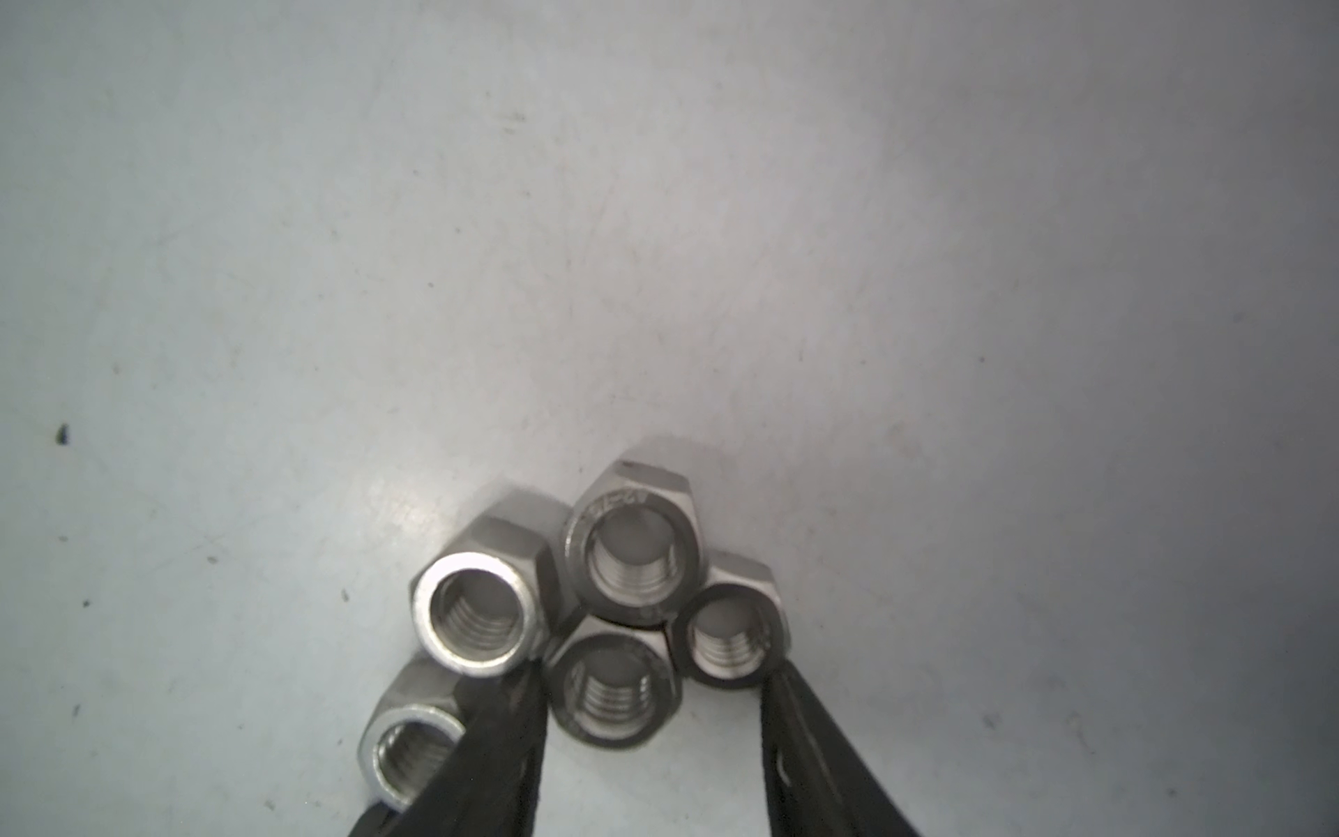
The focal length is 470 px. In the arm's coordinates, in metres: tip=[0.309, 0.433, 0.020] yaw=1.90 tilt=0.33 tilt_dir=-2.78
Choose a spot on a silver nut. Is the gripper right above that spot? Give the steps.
Silver nut: pixel (609, 696)
Going straight down, the gripper lands at: (661, 686)
Offset right in the picture ≈ -0.010 m
Offset up in the picture ≈ 0.002 m
Picture right, in the arm's axes = (cos(yaw), sin(yaw)) = (cos(1.90), sin(1.90)) = (-0.323, 0.946)
Picture up, in the arm's axes = (-sin(yaw), cos(yaw)) = (-0.946, -0.323)
Move = offset right · picture right + offset up · picture up = -0.010 · (-0.323, 0.946) + 0.002 · (-0.946, -0.323) = (0.001, -0.010) m
New position = tip + move = (0.309, 0.433) + (0.001, -0.010) = (0.310, 0.423) m
Length of the move = √(0.001² + (-0.010)²) = 0.010 m
Lined up (within 0.02 m)? 0.010 < 0.02, so yes
